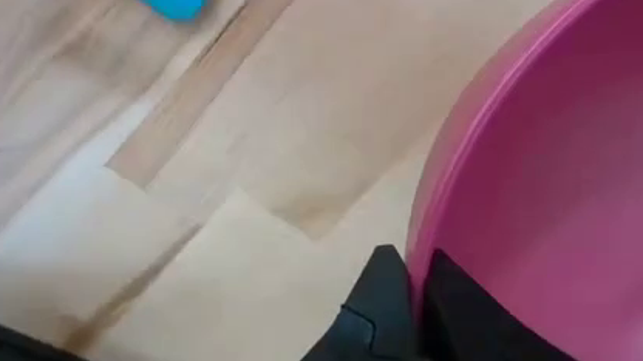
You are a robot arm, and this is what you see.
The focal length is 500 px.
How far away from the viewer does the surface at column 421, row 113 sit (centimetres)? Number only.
22.1
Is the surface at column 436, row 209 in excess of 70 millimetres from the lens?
yes
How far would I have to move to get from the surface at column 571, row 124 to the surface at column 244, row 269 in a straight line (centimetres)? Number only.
16.3
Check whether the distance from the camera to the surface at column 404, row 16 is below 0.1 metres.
no
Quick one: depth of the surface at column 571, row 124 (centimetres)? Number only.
12.2
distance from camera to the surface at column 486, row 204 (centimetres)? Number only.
12.0
